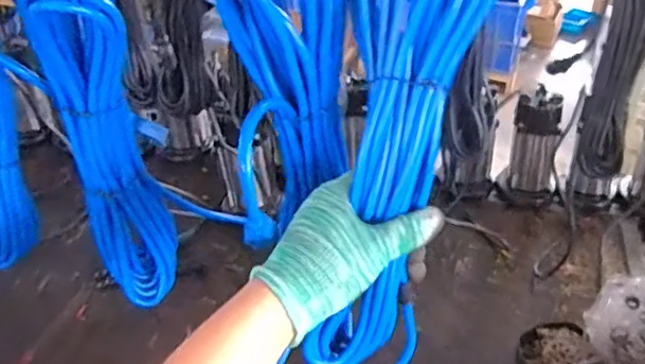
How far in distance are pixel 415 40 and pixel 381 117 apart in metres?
0.058

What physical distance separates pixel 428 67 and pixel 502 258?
0.774 metres

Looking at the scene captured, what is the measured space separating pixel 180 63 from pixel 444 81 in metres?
0.560

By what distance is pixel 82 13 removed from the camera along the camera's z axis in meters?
0.469

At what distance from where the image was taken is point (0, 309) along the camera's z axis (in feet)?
3.631

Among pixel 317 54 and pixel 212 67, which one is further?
pixel 212 67

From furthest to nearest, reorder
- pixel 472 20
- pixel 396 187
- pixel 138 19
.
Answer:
pixel 138 19 → pixel 396 187 → pixel 472 20

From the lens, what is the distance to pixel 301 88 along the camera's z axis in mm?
465

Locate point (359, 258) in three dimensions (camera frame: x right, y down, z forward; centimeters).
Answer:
(2.9, 5.2, 43.1)

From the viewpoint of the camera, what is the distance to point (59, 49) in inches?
19.64

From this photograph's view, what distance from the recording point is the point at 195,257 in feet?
3.949

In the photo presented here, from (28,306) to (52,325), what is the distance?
7.3 centimetres

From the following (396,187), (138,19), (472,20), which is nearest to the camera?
(472,20)

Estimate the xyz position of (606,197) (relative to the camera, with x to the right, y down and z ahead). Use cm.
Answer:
(58.5, 3.2, 119.6)

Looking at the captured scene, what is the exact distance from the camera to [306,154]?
50.3 centimetres

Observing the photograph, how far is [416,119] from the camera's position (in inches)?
16.90

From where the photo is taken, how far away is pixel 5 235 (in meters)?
0.665

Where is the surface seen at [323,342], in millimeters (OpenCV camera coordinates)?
(5, 125, 492)

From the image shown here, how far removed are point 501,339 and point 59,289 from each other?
0.743 m

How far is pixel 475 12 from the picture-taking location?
0.404 m

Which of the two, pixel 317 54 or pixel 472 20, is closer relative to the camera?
pixel 472 20

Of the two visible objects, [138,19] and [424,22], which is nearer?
[424,22]

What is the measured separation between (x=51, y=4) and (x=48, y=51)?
0.165ft
